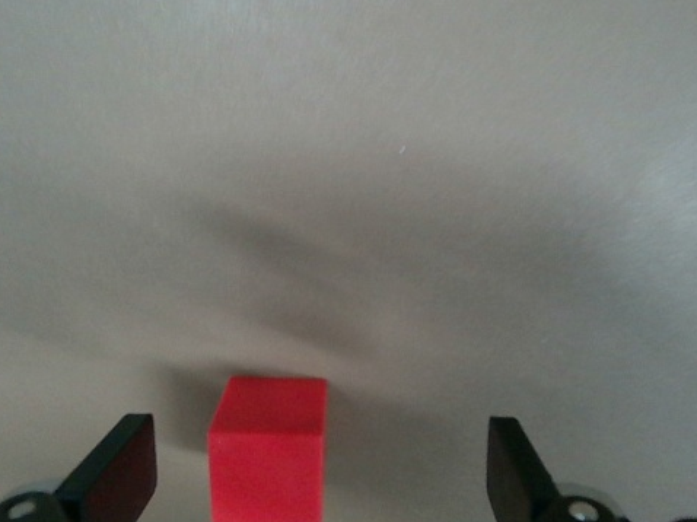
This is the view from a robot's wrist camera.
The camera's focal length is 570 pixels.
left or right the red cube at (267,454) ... Left
